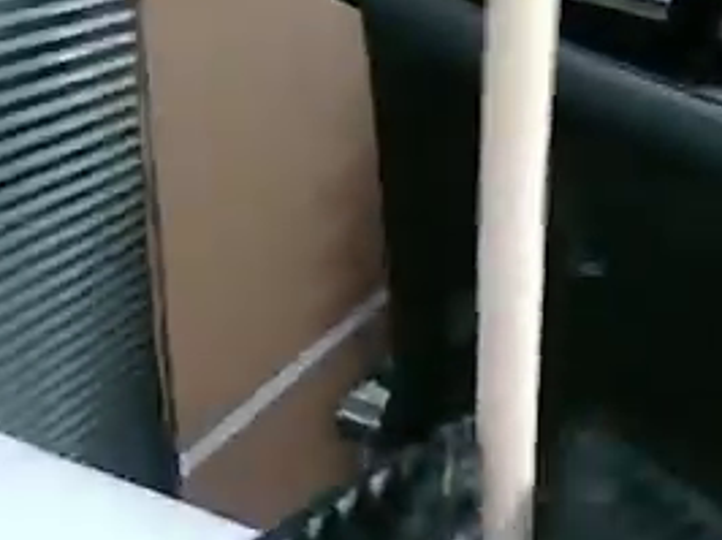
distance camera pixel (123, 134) ~1251 mm
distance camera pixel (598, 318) ~544 mm
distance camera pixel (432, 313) ~649 mm
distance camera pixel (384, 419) ~729 mm
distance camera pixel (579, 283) ~538 mm
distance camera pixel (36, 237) ~1167 mm
